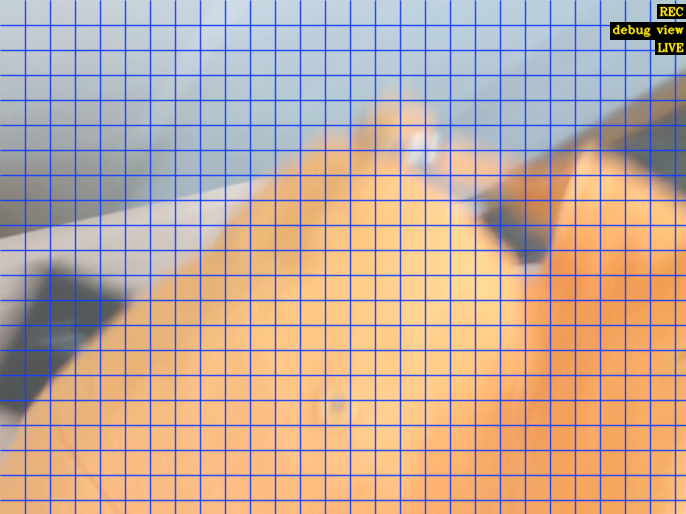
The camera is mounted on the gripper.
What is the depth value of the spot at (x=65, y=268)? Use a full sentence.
Along the camera's viewing axis, the spot at (x=65, y=268) is 0.418 m out.
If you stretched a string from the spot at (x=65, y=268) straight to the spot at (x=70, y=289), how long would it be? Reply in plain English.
Straight-line distance, the spot at (x=65, y=268) to the spot at (x=70, y=289): 0.009 m.
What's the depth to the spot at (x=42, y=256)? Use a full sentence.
The camera depth at the spot at (x=42, y=256) is 0.417 m.
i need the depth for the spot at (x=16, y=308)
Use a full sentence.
From where the picture was taken, the spot at (x=16, y=308) is about 0.410 m away.
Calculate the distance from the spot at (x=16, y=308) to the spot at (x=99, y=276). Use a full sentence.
The 3D distance between the spot at (x=16, y=308) and the spot at (x=99, y=276) comes to 0.035 m.
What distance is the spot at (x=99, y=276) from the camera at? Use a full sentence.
The spot at (x=99, y=276) sits 0.421 m from the camera.
